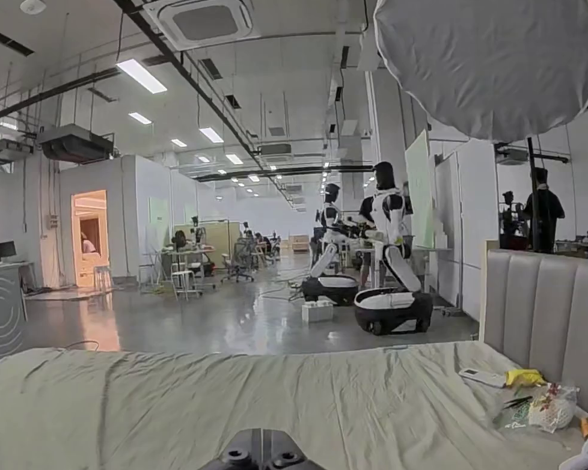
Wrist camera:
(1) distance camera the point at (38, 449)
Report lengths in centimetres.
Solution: approx. 48.7 centimetres
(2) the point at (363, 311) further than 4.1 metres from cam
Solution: no
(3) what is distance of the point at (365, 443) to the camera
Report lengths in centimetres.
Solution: approx. 59.4 centimetres
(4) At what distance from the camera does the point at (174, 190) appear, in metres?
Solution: approx. 8.069 metres
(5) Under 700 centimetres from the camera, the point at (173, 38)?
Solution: yes
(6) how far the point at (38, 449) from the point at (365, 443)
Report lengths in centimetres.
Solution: approx. 71.1 centimetres
